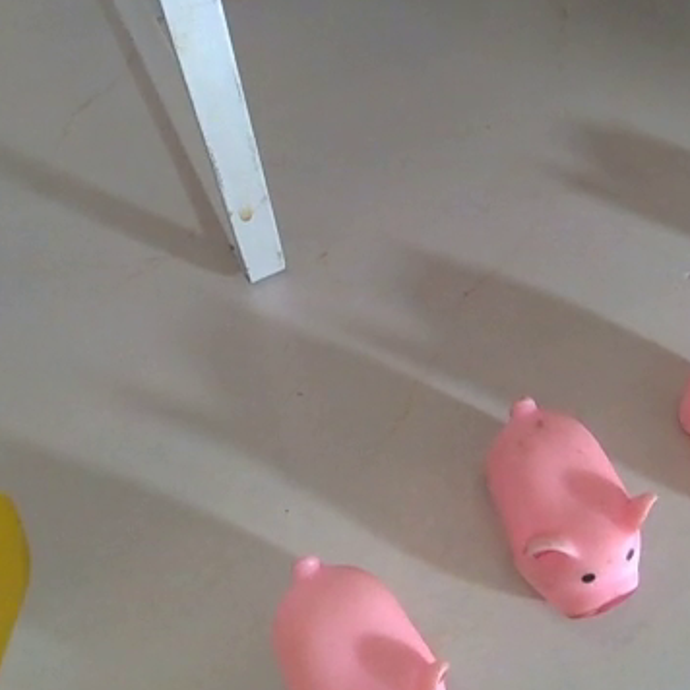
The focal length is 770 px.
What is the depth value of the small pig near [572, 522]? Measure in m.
0.168
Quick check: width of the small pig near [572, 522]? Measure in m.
0.044
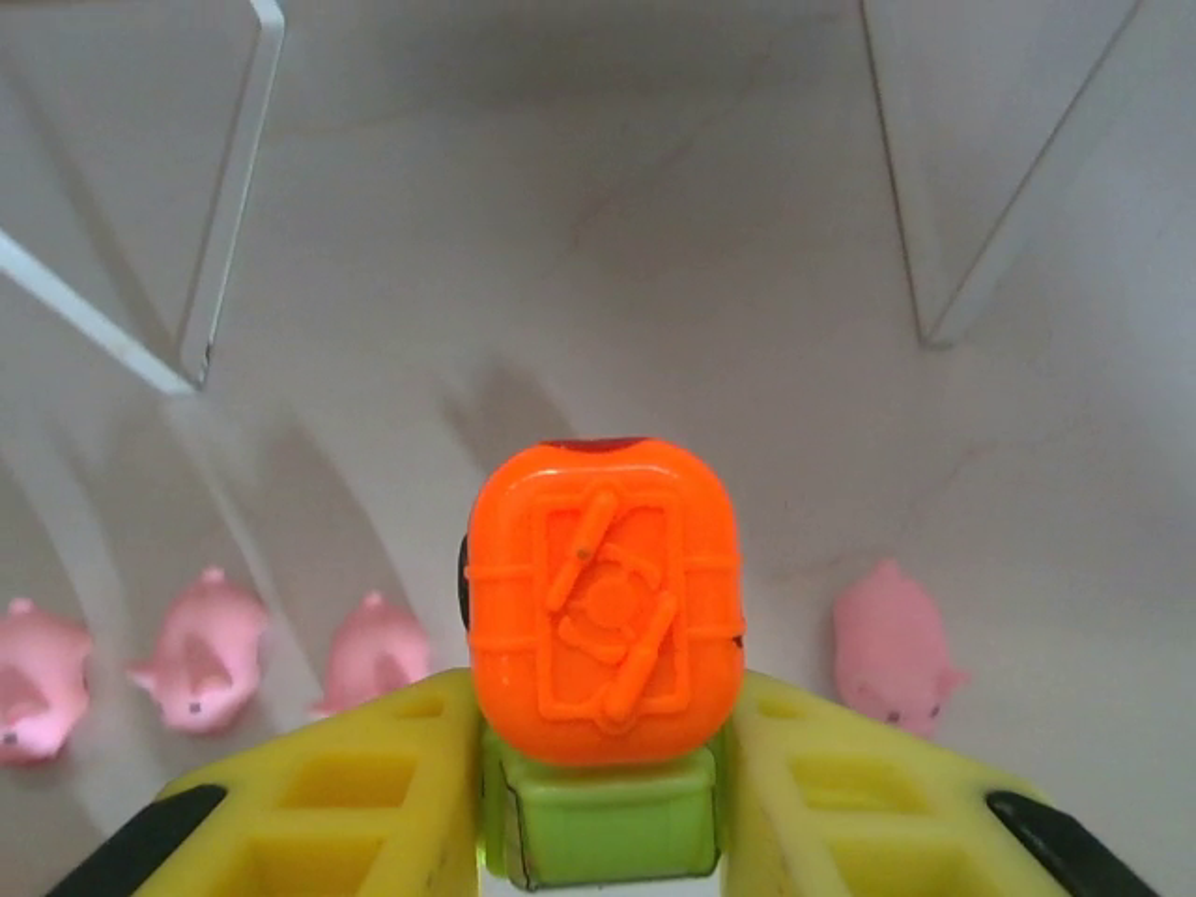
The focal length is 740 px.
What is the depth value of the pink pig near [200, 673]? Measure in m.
0.215
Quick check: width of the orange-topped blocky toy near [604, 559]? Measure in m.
0.026
